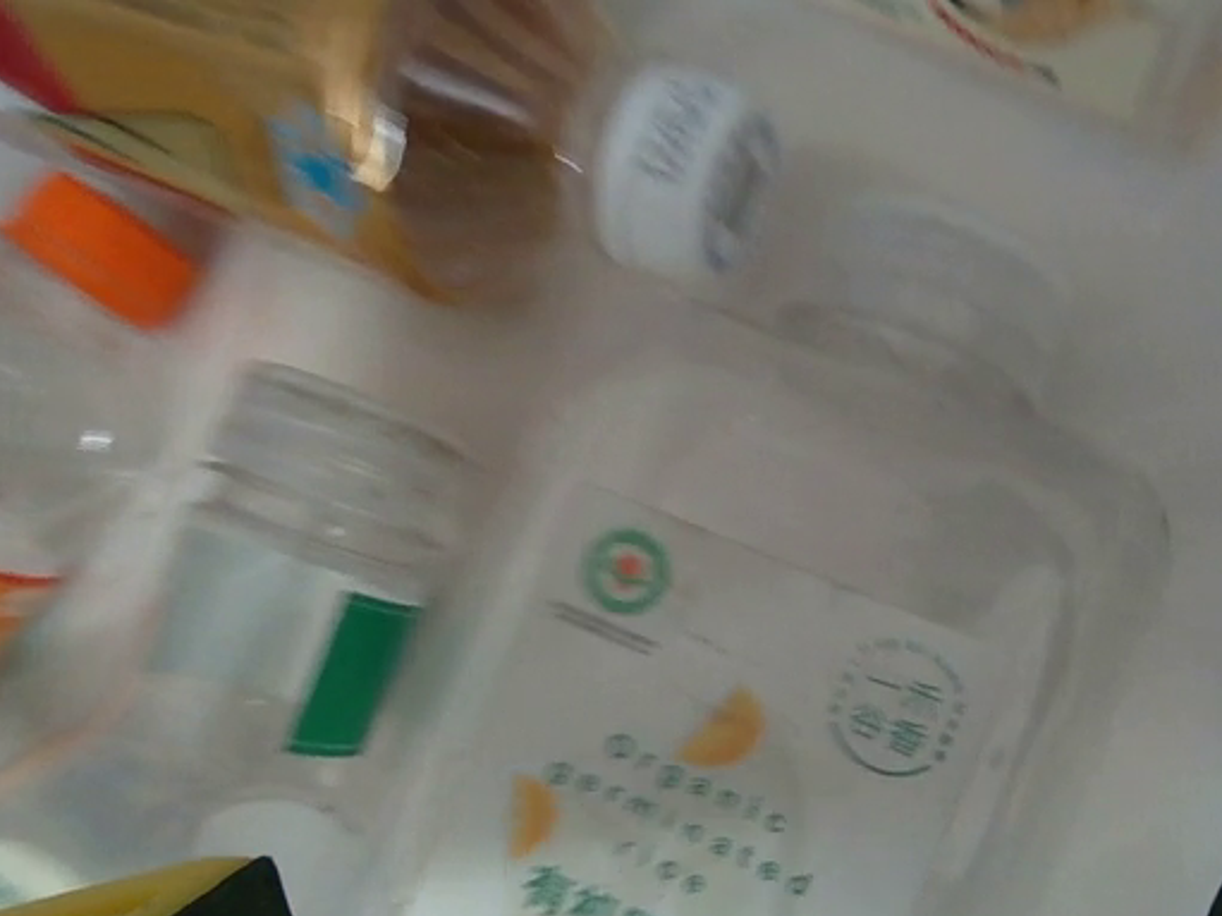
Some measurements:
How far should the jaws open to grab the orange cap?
1.8 cm, roughly.

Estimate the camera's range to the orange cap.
It's roughly 17.6 cm from the lens.

